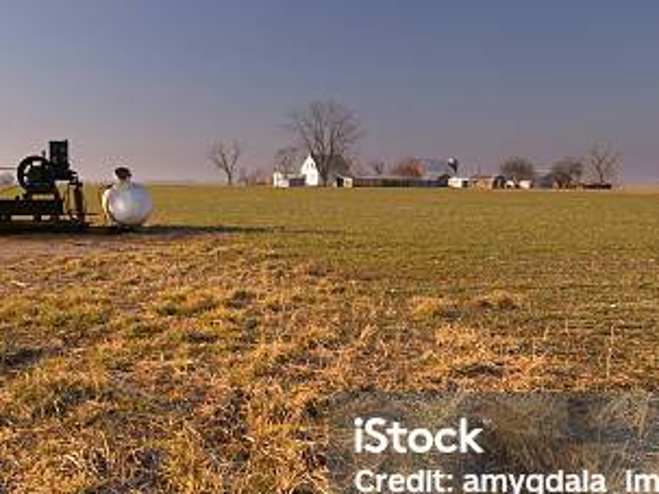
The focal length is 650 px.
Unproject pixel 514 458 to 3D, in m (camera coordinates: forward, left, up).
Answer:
(3.94, -1.05, -1.24)

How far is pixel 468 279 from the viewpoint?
477 inches

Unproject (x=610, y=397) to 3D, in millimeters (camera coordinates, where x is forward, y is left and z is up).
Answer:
(5256, -2057, -1154)

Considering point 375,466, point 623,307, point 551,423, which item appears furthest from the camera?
point 623,307

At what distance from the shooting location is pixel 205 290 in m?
9.30

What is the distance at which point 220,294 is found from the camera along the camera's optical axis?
8916 millimetres

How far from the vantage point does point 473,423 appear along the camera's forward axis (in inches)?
169

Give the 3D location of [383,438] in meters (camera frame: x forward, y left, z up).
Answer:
(4.19, -0.33, -1.24)

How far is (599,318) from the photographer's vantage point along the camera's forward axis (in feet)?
28.4

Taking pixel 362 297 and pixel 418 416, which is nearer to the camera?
pixel 418 416

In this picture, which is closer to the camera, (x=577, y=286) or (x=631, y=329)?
(x=631, y=329)

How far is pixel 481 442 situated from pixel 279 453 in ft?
4.07

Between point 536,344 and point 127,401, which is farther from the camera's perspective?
point 536,344

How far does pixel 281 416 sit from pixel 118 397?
126cm

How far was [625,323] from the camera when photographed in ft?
27.5

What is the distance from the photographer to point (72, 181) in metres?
16.8

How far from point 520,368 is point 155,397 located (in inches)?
128

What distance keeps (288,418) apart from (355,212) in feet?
113

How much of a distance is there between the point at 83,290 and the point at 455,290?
583cm

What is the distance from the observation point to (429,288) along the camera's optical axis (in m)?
11.0

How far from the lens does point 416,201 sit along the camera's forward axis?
190ft

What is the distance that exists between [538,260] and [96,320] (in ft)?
36.6

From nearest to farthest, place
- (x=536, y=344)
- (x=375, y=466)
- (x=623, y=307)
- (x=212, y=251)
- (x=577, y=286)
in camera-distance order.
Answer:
(x=375, y=466), (x=536, y=344), (x=623, y=307), (x=577, y=286), (x=212, y=251)
